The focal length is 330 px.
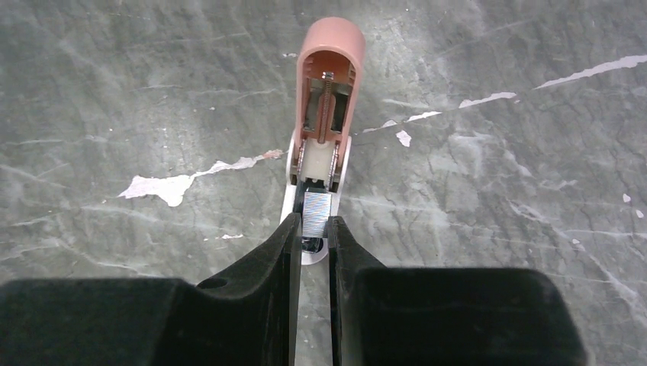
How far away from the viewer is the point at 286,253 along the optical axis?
3.81 inches

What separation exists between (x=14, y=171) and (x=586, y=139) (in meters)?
0.30

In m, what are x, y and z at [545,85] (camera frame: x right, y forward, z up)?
(0.115, 0.174, 0.051)

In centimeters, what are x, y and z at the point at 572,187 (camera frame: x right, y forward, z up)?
(12.8, 17.3, -0.3)

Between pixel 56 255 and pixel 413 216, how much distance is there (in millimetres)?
188

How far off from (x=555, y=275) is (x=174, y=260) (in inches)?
7.87

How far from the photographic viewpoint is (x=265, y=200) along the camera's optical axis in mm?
173

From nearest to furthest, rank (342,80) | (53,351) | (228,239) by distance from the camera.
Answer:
(53,351) → (342,80) → (228,239)

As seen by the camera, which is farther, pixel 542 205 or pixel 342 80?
pixel 542 205

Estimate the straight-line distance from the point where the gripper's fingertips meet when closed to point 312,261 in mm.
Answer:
24

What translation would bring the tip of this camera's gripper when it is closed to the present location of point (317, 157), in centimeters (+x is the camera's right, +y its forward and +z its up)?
(0.0, 0.4, 3.0)

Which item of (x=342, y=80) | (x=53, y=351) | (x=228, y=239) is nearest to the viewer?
(x=53, y=351)

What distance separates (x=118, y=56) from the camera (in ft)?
0.57

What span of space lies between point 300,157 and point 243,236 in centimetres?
5.5

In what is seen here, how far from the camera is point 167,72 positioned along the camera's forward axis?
0.571 ft

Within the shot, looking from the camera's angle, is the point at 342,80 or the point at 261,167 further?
the point at 261,167

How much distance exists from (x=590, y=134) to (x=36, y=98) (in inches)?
11.60

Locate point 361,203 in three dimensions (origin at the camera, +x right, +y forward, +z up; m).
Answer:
(0.017, 0.173, -0.012)

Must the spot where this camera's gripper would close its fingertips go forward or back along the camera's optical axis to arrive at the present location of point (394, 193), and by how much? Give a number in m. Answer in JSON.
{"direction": "forward", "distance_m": 0.024}

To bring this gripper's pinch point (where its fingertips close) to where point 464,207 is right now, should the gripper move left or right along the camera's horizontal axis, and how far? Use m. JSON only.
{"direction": "right", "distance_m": 0.076}

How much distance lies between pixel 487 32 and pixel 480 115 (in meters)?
0.04

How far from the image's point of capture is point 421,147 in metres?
0.17

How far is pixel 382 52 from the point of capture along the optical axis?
0.17 meters

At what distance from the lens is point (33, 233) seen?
0.17m

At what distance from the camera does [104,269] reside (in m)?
0.17

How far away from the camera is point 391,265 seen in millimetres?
172

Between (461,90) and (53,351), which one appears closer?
(53,351)
